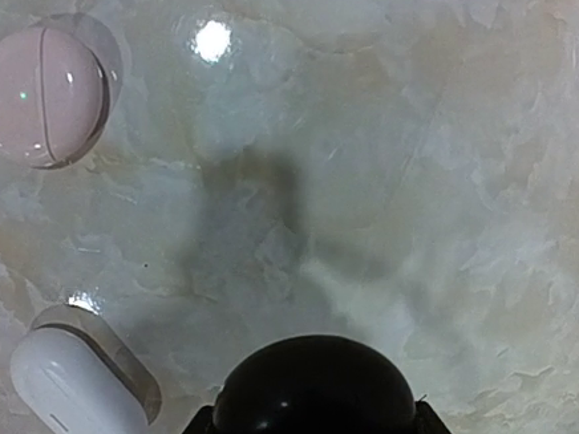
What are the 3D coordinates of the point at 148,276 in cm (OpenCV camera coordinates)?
(-5.5, 2.3, 16.9)

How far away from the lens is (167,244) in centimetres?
16.8

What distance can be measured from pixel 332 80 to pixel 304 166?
3.4 cm

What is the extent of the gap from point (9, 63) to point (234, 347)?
0.450 feet

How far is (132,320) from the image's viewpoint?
0.564 feet

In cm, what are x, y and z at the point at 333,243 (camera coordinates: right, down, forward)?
(1.7, 1.0, 17.6)

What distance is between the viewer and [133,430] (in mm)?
163

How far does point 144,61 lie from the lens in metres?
0.152

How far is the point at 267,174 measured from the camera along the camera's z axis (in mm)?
167

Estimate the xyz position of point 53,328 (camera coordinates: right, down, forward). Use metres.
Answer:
(-0.094, 0.045, 0.161)

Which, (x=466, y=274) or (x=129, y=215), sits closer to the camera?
(x=129, y=215)

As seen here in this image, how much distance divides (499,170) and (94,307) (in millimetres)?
178

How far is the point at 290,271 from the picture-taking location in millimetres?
176

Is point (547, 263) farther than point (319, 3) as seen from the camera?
Yes

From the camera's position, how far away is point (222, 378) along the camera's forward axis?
0.183m

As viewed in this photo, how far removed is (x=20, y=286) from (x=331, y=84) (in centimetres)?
14.8

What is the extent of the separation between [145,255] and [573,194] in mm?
194

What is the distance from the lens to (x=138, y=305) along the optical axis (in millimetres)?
171

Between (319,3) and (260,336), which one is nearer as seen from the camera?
(319,3)

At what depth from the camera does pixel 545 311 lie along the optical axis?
0.200 m

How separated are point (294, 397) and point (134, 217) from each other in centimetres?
11.2
